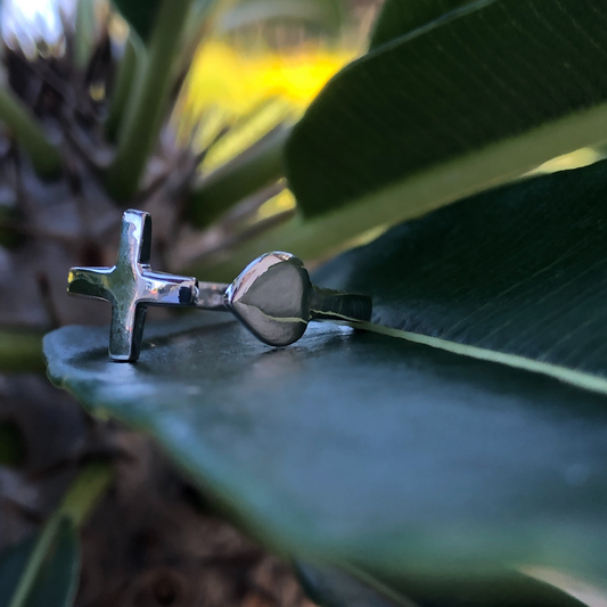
Based on this photo, what's the distance between the cross charm at (x=132, y=286) and the sterling silver jewelry at (x=247, y=296) (inches)? 0.4
Report the depth value at the cross charm at (x=132, y=286). Report lengths in inches. 2.5
What is the distance between the camera and the spot at pixel (x=271, y=408) (inches)? 1.9
Measure the heart charm at (x=272, y=298) to the spot at pixel (x=38, y=311), straight line. Report lengths in inches. 1.4
Tell me the distance between the spot at pixel (x=271, y=408) and the spot at pixel (x=596, y=37). Report lengths in inches. 1.4
I need to know: is the heart charm at (x=272, y=298) over 6 inches from the camera? no
Which sits closer to the camera, the sterling silver jewelry or the spot at pixel (x=38, y=311), in this frame? sterling silver jewelry
What depth does the camera see the spot at pixel (x=596, y=37) at (inches)? 2.5
